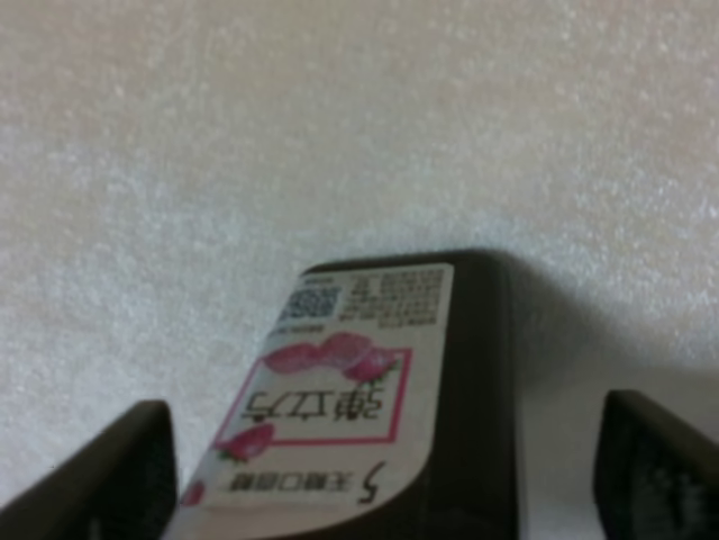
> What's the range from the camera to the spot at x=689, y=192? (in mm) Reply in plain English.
Relative to the camera, the spot at x=689, y=192 sits at a depth of 116 mm.
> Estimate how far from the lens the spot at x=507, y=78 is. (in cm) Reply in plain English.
The camera is separated from the spot at x=507, y=78 by 11.2 cm.
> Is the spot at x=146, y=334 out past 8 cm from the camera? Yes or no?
Yes
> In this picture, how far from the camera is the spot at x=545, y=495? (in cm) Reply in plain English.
Seen from the camera, the spot at x=545, y=495 lies at a depth of 15.4 cm.
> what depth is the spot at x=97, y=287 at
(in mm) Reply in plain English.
The estimated depth of the spot at x=97, y=287 from the camera is 149 mm.
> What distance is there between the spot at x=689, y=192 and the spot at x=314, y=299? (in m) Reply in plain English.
A string stretched from the spot at x=689, y=192 to the spot at x=314, y=299 would measure 0.066 m.
